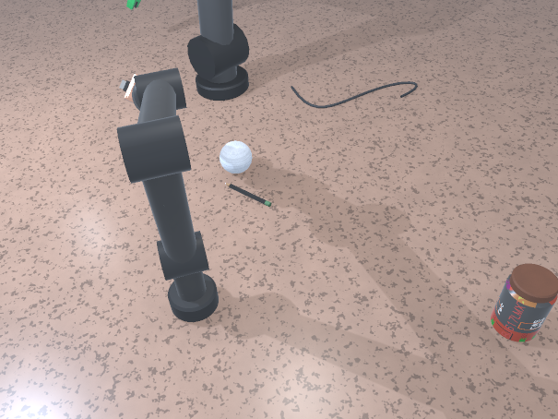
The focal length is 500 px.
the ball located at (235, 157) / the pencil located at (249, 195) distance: 8 cm
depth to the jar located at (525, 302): 67 cm
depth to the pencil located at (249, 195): 97 cm
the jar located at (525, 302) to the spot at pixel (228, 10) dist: 85 cm
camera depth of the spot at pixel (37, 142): 115 cm
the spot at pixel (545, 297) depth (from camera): 66 cm
